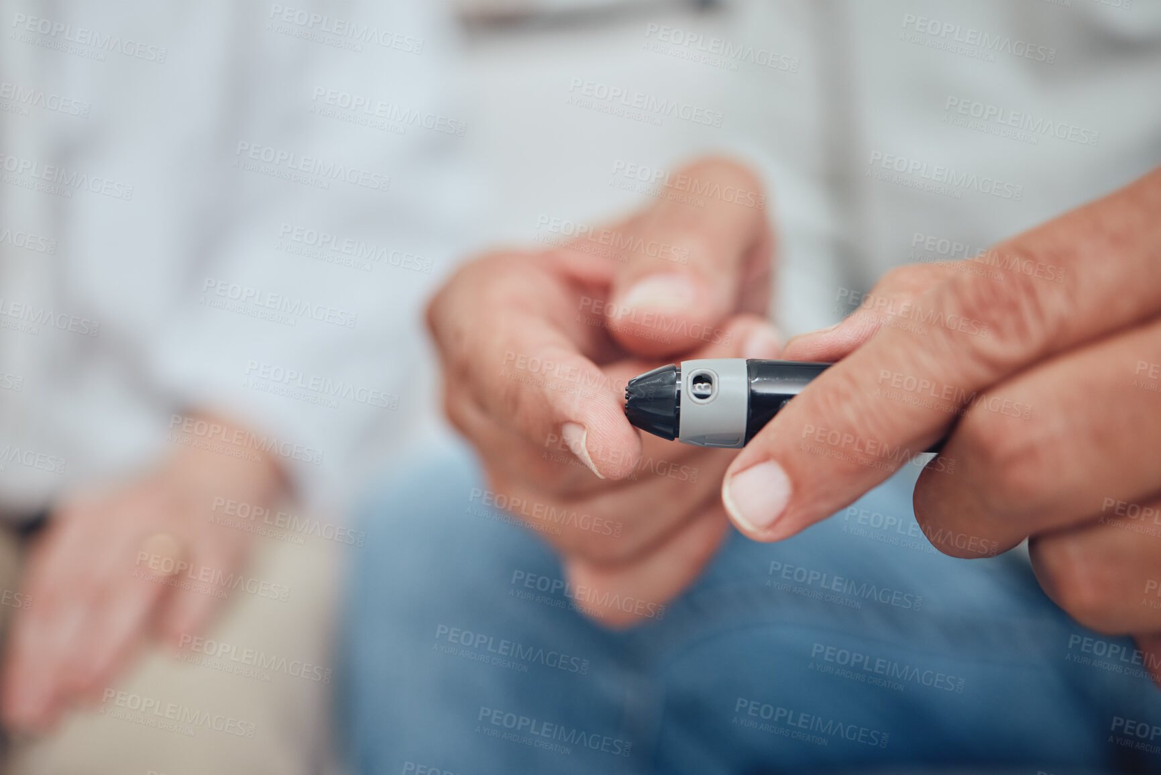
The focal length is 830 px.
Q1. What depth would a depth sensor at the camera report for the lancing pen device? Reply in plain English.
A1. It's about 160mm away.

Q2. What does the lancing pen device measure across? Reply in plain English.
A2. Looks like 17mm.

